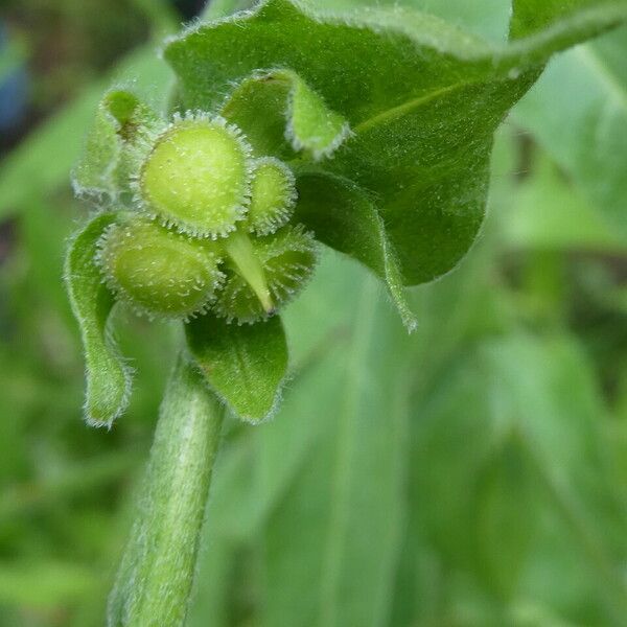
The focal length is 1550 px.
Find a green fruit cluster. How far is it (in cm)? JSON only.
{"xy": [206, 227], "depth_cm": 7.9}
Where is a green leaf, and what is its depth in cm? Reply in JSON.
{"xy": [96, 328], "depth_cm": 8.1}
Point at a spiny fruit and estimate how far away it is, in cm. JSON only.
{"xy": [196, 177], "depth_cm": 7.9}
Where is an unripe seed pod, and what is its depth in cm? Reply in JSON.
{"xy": [159, 269], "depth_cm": 8.1}
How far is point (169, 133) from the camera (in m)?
0.08
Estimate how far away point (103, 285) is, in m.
0.08
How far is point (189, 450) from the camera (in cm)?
8.0
